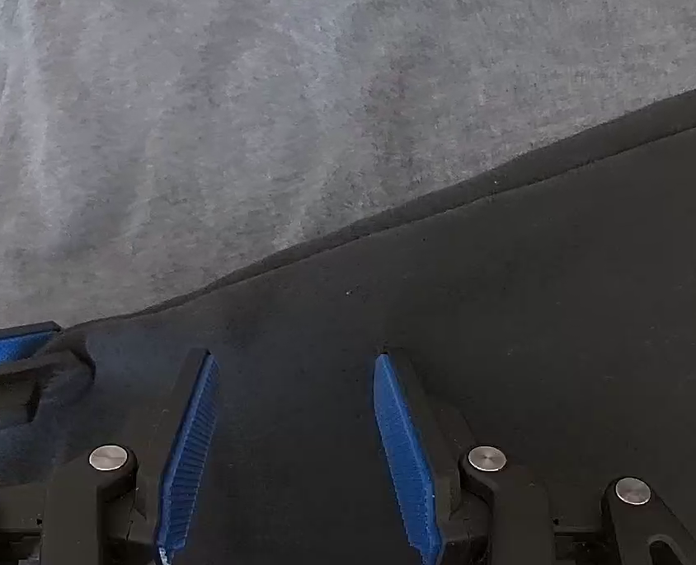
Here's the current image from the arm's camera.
the spot at pixel (328, 400) or the spot at pixel (497, 57) nearer to camera The spot at pixel (328, 400)
the spot at pixel (165, 298) or the spot at pixel (669, 168) nearer to camera The spot at pixel (669, 168)
the spot at pixel (410, 151) or the spot at pixel (426, 529) nearer to camera The spot at pixel (426, 529)
How far off is the spot at pixel (265, 338) from whoever took this picture? Roughly is fine. 14 cm
Checking: how far is the spot at pixel (669, 168) from the spot at pixel (497, 57)? Roughly is fine. 7 cm
